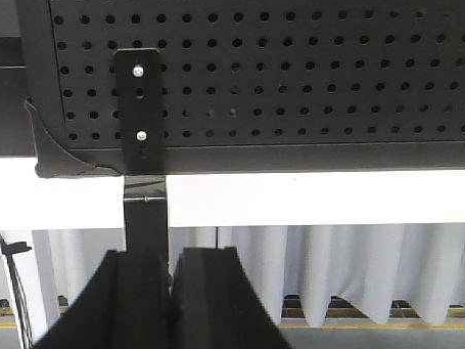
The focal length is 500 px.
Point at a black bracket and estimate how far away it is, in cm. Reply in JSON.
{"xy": [137, 67], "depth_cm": 32.9}
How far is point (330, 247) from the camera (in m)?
1.243
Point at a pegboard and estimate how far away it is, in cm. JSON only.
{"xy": [296, 38], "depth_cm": 32.2}
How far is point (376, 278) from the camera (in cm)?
129.5
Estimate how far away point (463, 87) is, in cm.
33.8
